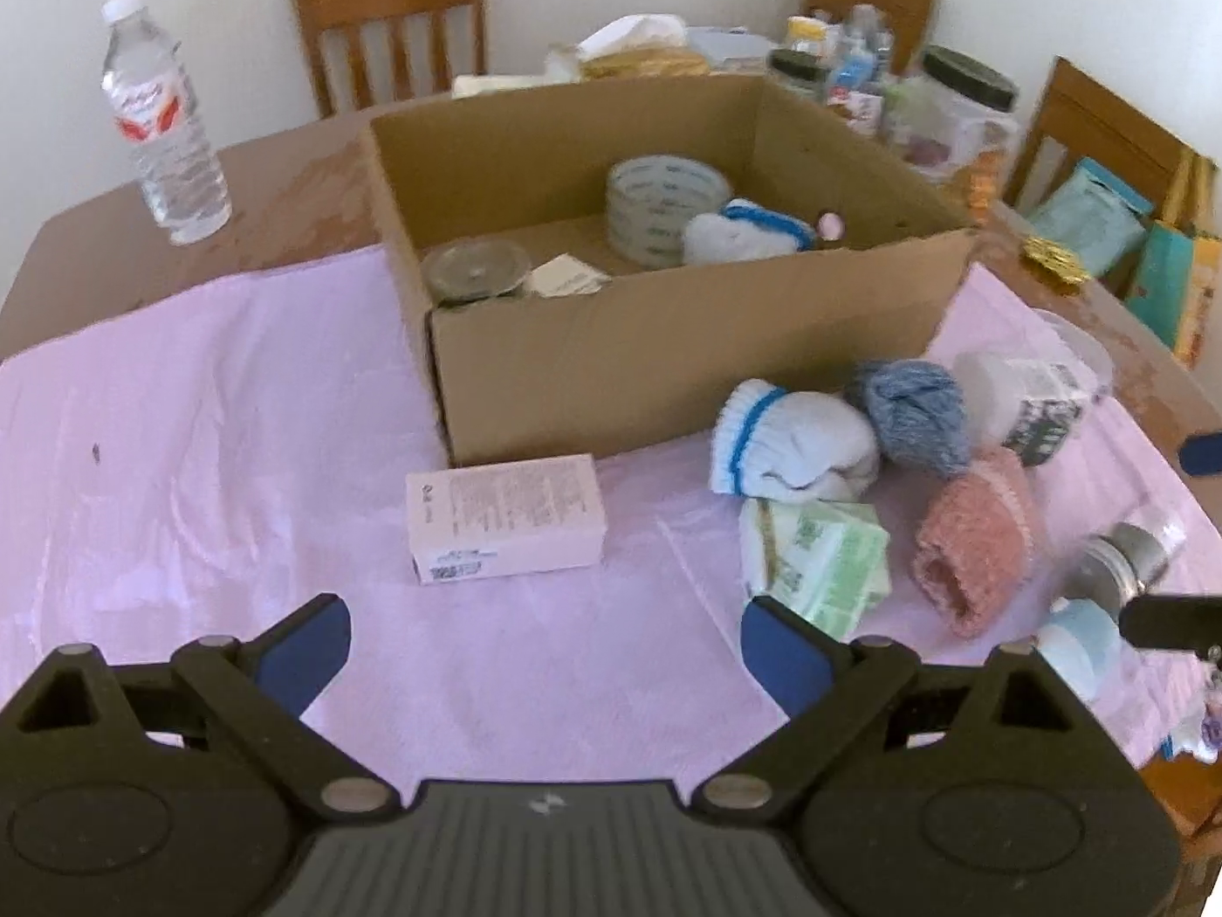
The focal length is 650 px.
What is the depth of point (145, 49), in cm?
33.0
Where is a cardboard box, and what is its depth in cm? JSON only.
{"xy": [685, 350], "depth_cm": 25.7}
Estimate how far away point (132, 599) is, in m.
0.248
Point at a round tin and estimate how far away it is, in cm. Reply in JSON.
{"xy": [476, 272], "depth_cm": 28.1}
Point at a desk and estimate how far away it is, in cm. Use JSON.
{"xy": [74, 228], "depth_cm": 49.5}
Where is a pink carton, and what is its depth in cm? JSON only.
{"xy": [506, 516], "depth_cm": 25.0}
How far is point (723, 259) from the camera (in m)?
0.350
